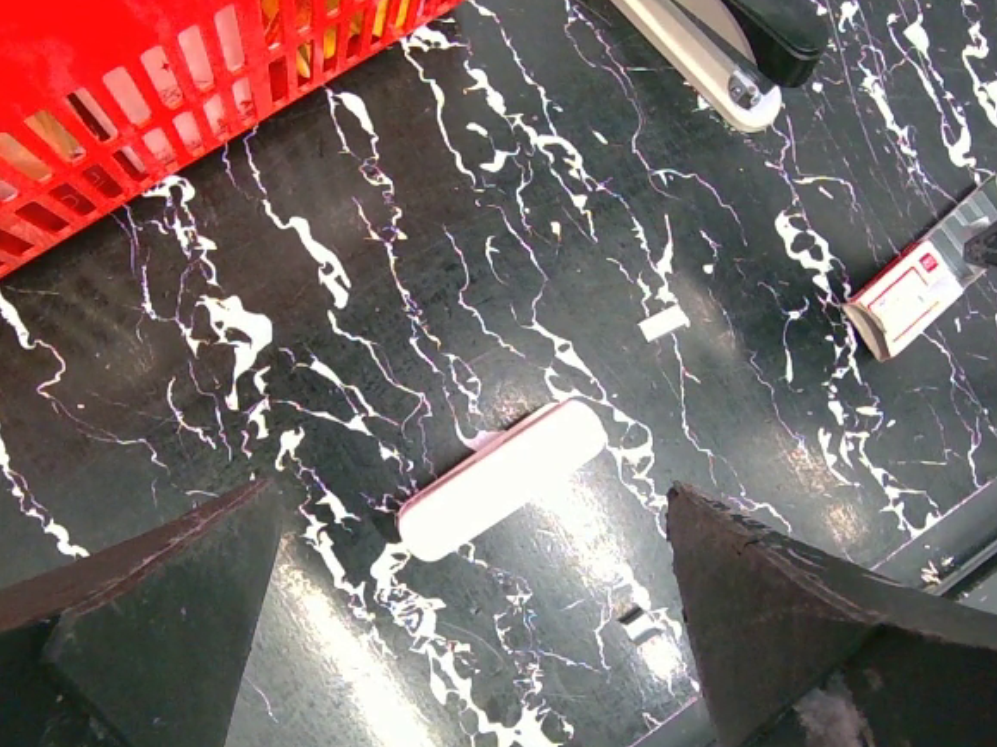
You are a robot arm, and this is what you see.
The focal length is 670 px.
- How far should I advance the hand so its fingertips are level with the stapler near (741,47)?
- I'd say 29.2 cm.
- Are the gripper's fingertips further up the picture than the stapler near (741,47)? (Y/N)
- N.
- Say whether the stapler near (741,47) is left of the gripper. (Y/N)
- N
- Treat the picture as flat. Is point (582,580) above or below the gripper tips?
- Point (582,580) appears below the gripper tips in the picture.
